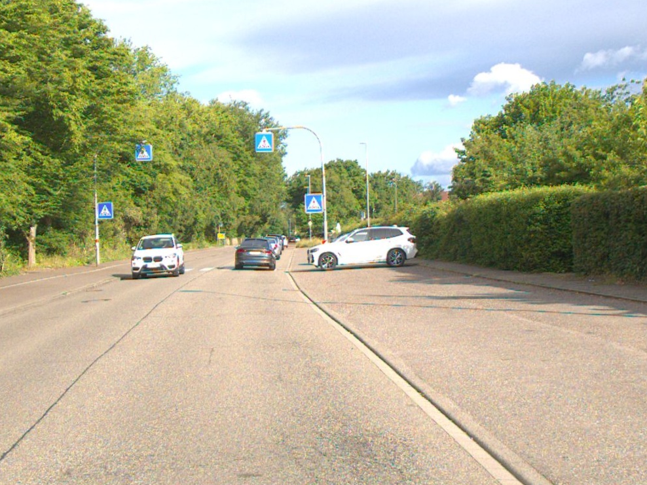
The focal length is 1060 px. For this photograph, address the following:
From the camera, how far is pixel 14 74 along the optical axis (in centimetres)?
3830

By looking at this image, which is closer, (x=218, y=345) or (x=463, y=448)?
(x=463, y=448)

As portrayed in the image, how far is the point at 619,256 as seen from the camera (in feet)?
84.0

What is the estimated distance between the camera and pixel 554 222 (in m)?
31.1

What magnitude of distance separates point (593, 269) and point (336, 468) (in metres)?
21.7

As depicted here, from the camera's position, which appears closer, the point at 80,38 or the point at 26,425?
the point at 26,425

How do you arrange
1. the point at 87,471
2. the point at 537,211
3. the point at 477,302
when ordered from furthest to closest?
1. the point at 537,211
2. the point at 477,302
3. the point at 87,471

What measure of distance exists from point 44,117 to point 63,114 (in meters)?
5.23

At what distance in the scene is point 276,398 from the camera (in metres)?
9.48

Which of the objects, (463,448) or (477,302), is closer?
(463,448)

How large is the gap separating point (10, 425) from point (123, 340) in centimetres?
691

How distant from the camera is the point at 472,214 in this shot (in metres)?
39.3

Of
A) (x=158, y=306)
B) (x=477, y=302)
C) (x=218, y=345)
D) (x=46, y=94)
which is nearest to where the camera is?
(x=218, y=345)

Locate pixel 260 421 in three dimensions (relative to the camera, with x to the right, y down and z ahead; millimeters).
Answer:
(-495, 1354, 8352)

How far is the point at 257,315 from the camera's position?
1924 centimetres

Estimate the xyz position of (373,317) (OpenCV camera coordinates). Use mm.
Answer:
(827, 1200, 17781)

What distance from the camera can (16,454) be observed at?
7.12 meters

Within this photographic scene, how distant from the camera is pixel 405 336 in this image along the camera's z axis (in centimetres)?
1467

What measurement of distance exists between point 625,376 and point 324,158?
37738mm

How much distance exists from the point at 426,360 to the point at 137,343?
14.5 ft

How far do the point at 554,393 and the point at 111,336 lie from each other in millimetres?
8183

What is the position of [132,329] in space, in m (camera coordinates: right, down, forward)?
(-3.03, 1.32, 16.60)

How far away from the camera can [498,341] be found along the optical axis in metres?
13.6
